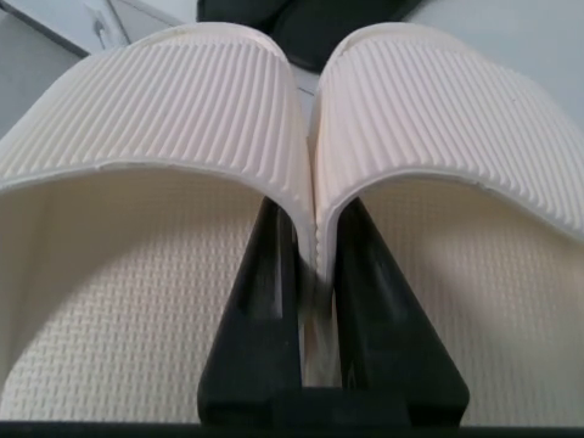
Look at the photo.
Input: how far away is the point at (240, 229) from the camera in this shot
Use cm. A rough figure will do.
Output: about 14 centimeters
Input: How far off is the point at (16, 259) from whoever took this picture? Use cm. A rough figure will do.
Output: about 13 centimeters
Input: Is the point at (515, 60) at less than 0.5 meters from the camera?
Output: yes
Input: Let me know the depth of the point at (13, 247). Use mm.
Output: about 123 millimeters
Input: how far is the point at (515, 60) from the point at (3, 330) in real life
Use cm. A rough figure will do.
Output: about 35 centimeters
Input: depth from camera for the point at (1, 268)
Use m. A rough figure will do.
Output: about 0.12 meters
